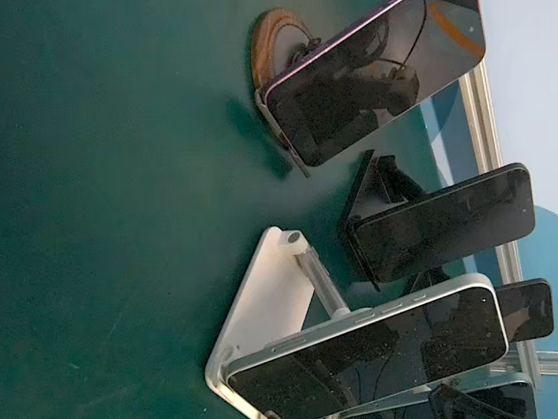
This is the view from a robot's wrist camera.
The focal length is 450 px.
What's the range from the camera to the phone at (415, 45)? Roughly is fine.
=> 276 millimetres
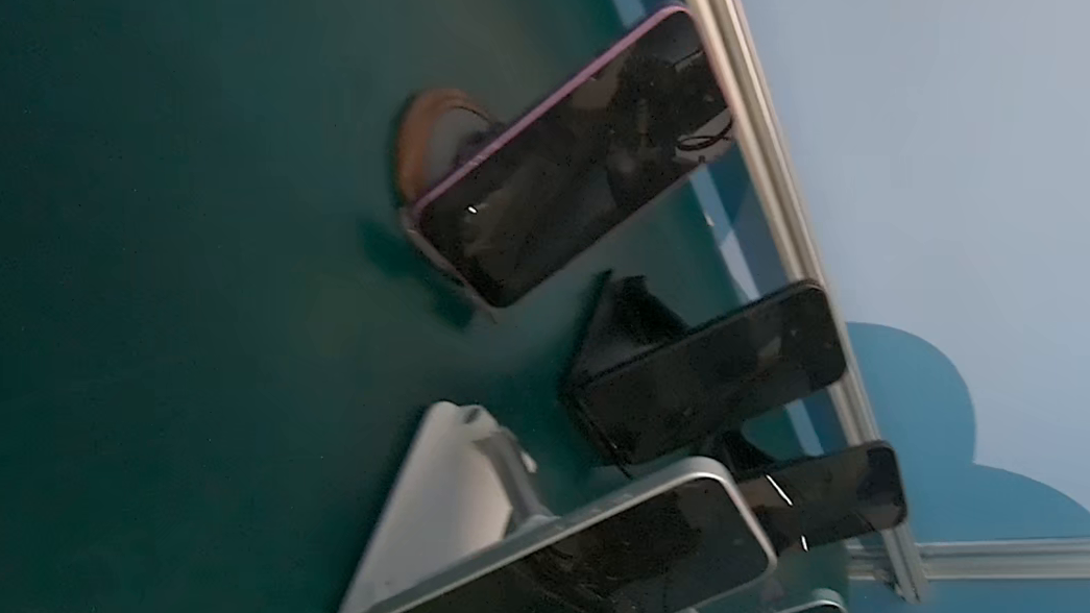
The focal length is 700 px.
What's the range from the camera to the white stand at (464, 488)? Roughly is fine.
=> 317 millimetres
